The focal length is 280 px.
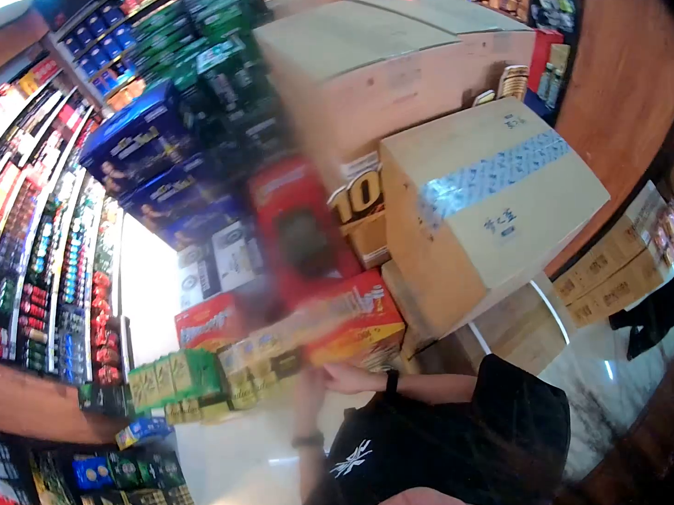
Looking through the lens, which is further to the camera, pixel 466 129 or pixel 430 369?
pixel 430 369

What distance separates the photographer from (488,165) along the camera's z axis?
37.5cm

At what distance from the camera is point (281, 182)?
45.79 inches

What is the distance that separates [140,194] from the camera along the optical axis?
0.772 m

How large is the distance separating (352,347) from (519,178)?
614 mm

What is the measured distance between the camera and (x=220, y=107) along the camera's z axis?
0.850m

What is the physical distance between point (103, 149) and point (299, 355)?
0.821 metres

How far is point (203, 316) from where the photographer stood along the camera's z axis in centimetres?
90.8

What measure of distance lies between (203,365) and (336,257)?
53.0 centimetres

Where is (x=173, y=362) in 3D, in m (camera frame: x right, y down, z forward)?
(-0.427, 0.297, 0.622)

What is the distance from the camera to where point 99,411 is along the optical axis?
1.122m

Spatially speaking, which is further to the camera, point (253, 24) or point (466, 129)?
point (253, 24)

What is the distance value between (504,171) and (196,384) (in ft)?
2.676

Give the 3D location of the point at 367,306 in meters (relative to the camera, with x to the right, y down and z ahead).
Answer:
(0.087, 0.154, 0.799)

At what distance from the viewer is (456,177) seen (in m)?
0.372

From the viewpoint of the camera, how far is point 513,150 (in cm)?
37.8

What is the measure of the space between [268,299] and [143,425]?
53.51 inches

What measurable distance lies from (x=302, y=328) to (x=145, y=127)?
0.712 m

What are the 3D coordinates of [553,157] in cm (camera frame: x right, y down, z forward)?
(37.8, -15.9, 36.2)

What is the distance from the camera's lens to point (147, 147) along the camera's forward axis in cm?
65.9
